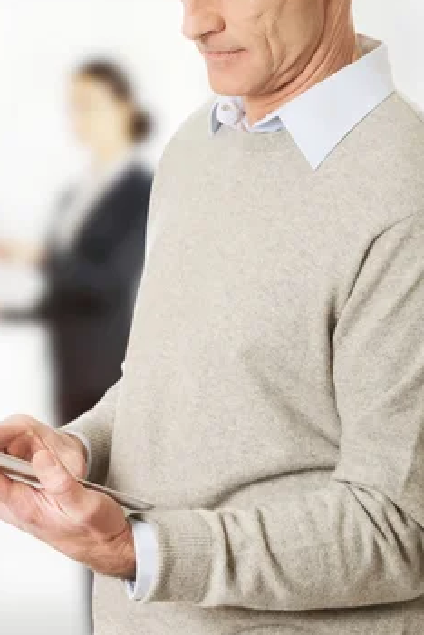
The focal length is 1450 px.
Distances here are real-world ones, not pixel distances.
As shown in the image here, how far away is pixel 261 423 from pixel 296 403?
33mm

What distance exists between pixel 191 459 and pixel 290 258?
0.20 metres

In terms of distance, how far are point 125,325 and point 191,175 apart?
2272mm

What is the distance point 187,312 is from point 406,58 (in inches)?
97.3

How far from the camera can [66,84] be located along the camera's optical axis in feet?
11.9

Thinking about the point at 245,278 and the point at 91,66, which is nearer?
the point at 245,278

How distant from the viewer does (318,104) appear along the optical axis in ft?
3.96

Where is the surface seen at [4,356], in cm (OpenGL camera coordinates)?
(-53, -10, -367)

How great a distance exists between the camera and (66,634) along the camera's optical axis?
12.0 feet

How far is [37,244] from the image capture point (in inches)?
144

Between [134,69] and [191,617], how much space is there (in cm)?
255

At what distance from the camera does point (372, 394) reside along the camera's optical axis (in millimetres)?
1133

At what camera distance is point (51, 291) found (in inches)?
144

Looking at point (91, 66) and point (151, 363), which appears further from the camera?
point (91, 66)

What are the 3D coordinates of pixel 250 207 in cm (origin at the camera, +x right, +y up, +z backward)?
(3, 9, -124)

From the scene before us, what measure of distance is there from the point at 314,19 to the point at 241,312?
0.26 metres

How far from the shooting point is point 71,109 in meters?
3.62

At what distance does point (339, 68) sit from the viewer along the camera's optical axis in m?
1.28

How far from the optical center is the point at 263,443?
3.95ft

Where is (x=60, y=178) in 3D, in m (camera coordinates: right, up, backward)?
(-0.38, 0.35, -3.64)

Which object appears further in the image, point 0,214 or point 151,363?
point 0,214
